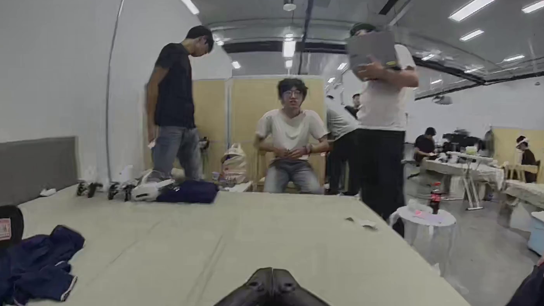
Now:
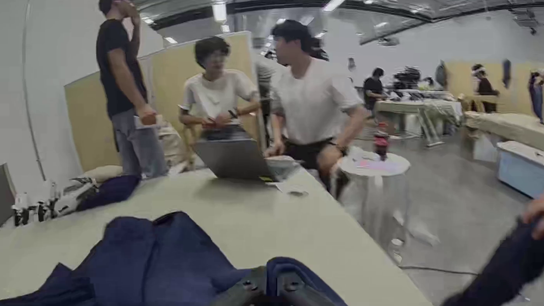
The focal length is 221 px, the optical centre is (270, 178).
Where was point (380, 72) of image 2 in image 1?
[432, 131]
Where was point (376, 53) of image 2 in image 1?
[430, 110]
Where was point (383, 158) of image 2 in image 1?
[435, 212]
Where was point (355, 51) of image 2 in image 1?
[410, 106]
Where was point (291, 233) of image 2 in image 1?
[371, 253]
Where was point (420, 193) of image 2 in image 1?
[455, 251]
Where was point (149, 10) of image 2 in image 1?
[223, 33]
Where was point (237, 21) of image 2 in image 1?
[302, 59]
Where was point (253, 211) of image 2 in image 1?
[338, 235]
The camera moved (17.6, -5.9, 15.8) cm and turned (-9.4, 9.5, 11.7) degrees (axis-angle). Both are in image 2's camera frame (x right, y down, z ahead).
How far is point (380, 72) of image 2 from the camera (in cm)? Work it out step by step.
Same point in image 1: (432, 131)
Lens distortion: too large to triangulate
Depth: about 393.6 cm
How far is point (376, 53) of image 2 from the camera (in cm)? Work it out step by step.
Same point in image 1: (430, 110)
Lens distortion: too large to triangulate
Depth: about 671.0 cm
